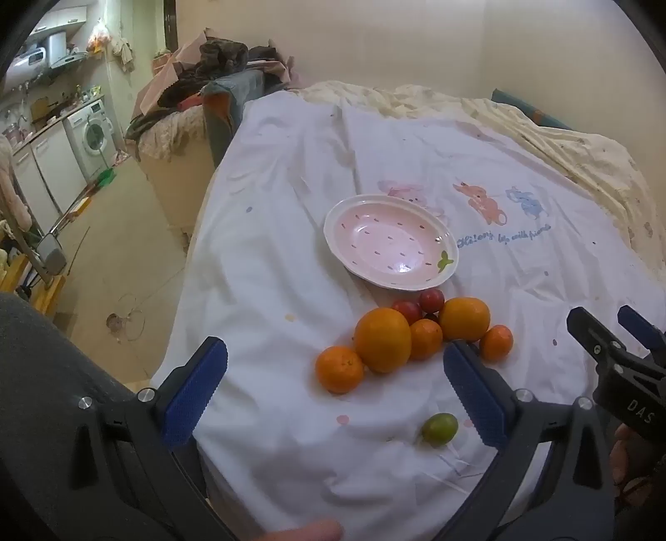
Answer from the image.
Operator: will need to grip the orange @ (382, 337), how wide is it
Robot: Roughly 5.4 centimeters.
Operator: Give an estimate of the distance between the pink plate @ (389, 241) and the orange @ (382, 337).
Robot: Best guess: 19.7 centimeters.
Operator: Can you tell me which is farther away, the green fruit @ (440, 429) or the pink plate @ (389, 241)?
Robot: The pink plate, I'd say.
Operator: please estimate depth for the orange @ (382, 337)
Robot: Roughly 22.2 centimeters from the viewpoint.
